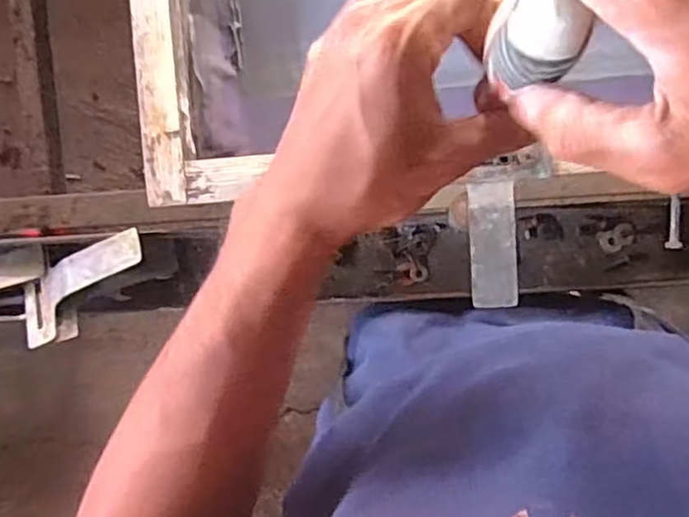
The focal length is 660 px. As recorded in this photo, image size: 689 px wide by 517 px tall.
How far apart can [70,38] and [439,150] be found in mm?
1245

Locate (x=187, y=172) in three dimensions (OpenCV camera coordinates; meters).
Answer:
(-0.113, -0.062, 0.478)

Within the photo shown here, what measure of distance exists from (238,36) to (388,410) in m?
0.310

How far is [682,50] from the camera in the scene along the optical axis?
186 mm

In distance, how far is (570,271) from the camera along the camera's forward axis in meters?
0.510

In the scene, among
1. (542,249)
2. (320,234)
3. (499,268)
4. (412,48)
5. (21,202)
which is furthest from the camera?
(21,202)

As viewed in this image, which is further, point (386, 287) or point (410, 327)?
point (386, 287)

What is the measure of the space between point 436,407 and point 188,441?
12.7 centimetres

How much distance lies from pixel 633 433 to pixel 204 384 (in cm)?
18.9

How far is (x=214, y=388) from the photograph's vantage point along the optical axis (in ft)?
0.965

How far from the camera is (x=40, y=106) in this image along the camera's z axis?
122.5 centimetres

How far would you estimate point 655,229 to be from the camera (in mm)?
494

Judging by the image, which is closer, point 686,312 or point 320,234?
point 320,234

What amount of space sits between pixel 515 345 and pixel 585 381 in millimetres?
60

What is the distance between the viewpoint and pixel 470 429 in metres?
0.318

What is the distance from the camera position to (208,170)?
47.6 cm

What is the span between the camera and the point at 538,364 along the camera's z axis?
13.63 inches

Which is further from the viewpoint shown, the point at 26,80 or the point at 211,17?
the point at 26,80

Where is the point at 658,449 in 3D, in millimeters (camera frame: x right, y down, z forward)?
(133, 81, 280)

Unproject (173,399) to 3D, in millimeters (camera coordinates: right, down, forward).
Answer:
(-77, 63, 299)

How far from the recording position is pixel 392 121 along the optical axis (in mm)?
257

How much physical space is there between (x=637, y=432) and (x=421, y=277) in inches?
9.67

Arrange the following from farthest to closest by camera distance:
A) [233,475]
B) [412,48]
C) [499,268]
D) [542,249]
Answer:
[542,249] > [499,268] > [233,475] > [412,48]
